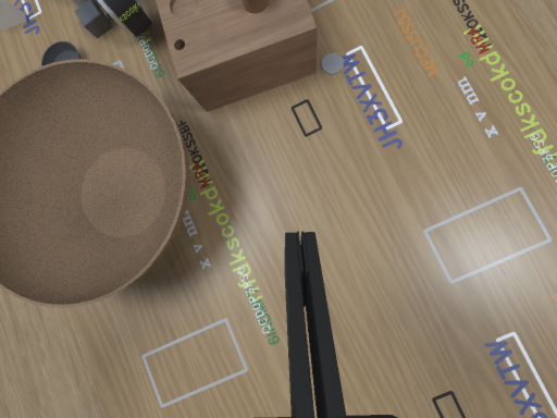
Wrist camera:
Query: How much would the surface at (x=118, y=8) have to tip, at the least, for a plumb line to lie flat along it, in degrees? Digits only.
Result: 26
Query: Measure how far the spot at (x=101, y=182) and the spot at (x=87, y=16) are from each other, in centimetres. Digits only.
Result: 19.4
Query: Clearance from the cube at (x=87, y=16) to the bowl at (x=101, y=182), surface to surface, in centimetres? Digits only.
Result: 10.4
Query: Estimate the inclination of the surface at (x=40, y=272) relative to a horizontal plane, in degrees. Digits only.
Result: 61
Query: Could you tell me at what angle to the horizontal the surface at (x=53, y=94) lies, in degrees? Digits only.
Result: 64
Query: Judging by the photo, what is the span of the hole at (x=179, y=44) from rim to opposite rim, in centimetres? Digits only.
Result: 1.1
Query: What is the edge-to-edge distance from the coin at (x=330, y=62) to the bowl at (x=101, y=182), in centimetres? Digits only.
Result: 17.4
